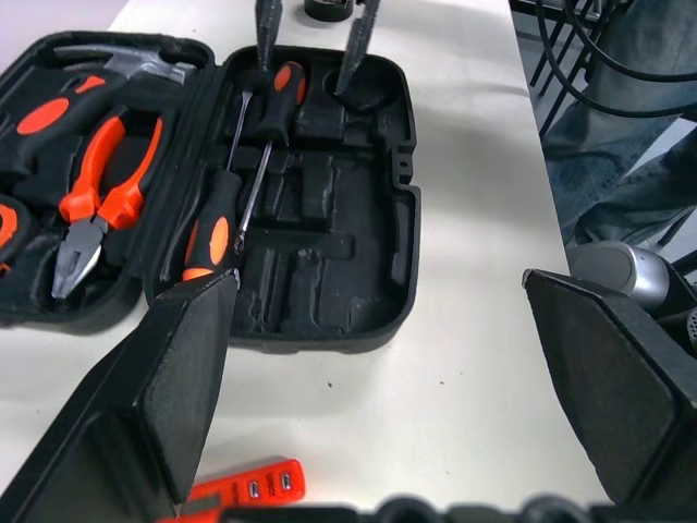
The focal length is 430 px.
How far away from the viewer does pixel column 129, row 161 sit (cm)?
Approx. 27.0 cm.
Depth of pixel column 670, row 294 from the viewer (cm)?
Approx. 41.1 cm.
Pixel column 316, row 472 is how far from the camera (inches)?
Approx. 8.1 in.
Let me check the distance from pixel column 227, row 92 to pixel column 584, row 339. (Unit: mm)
Approx. 294 mm.
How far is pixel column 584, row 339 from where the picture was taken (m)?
Approx. 0.080 m.
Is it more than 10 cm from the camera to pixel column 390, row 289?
Yep.
